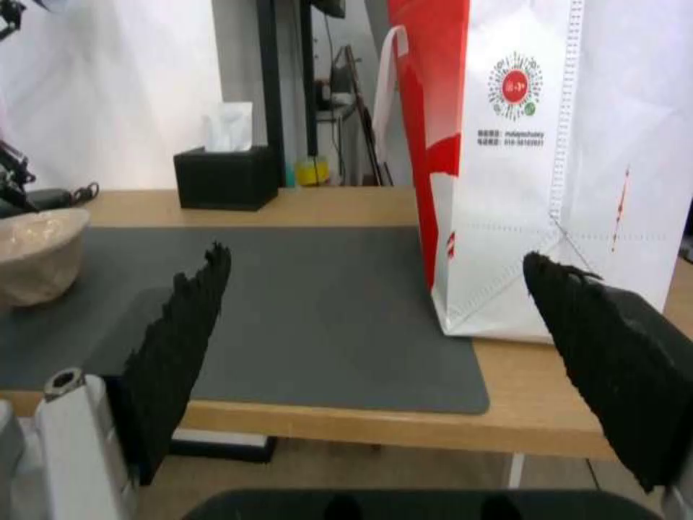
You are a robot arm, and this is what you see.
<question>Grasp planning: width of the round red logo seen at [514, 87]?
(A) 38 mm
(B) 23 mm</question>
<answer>(B) 23 mm</answer>
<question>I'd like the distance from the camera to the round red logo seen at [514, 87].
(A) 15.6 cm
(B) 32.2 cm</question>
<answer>(B) 32.2 cm</answer>
